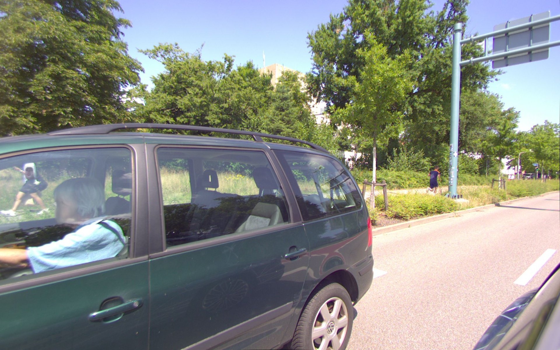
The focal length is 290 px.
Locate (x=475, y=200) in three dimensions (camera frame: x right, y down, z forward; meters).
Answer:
(8.90, 1.24, 12.95)

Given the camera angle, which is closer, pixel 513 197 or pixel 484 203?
pixel 484 203

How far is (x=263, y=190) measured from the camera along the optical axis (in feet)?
12.3

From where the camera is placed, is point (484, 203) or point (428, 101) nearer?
point (484, 203)

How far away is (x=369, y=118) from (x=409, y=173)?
1605 centimetres

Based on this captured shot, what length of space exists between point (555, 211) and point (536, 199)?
6.87 m

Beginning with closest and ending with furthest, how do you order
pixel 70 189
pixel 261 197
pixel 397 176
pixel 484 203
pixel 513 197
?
pixel 70 189, pixel 261 197, pixel 484 203, pixel 513 197, pixel 397 176

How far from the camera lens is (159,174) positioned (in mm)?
1602

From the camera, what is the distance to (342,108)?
8.59 m

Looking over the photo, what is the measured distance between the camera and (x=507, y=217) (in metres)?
9.77

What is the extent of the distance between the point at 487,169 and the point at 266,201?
4141 cm

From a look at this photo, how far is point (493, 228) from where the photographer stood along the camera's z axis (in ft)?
25.9

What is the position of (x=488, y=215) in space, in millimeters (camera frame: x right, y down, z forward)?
(7733, 1516, 10540)

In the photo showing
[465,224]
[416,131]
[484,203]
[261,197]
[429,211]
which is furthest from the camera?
[416,131]

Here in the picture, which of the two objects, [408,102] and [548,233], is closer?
[548,233]

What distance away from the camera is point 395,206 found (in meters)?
8.68

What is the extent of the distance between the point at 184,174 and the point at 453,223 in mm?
9175

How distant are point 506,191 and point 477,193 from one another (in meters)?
4.05

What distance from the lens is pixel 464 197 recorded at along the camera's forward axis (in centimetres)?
1240

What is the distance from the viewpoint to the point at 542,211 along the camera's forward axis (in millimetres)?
11686

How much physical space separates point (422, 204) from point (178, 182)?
965 cm

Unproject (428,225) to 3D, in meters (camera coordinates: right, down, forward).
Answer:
(4.40, 1.48, 8.34)

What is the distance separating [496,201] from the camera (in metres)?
14.3
